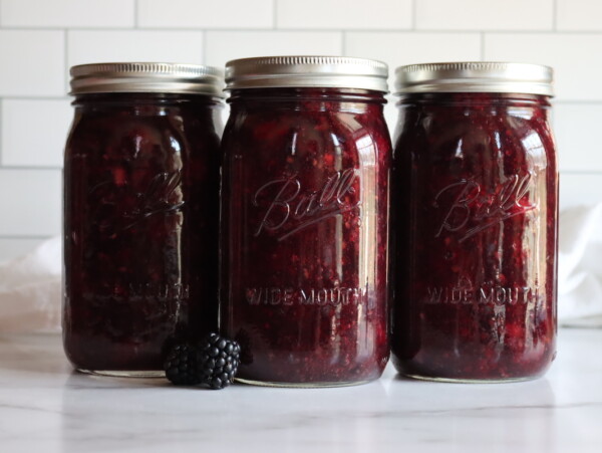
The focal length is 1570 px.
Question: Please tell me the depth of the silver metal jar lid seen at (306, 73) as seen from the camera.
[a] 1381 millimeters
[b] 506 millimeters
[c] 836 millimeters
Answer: [c] 836 millimeters

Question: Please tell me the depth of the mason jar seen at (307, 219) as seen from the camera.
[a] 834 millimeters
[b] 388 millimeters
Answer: [a] 834 millimeters

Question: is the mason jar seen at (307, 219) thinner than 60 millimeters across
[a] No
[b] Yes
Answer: [a] No

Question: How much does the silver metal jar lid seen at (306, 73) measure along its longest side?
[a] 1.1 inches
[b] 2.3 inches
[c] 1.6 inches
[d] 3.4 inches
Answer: [d] 3.4 inches

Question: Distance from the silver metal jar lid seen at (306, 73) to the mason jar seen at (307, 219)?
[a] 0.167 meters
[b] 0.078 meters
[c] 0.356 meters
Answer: [b] 0.078 meters

